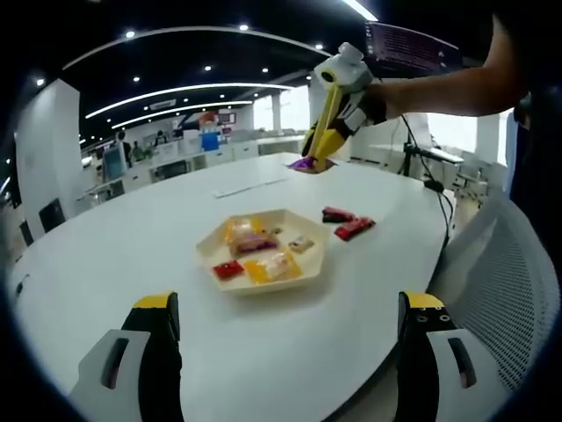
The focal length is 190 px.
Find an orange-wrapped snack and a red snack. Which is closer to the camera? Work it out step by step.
Orange-wrapped snack: pixel (277, 267), depth ≈ 24.2 cm
Red snack: pixel (346, 232), depth ≈ 33.8 cm
Comparison: 24.2 < 33.8
Answer: orange-wrapped snack
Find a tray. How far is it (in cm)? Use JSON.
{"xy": [213, 252], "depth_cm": 29.7}
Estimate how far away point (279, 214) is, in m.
0.38
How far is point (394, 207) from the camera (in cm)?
45.3
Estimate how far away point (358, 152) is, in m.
4.74
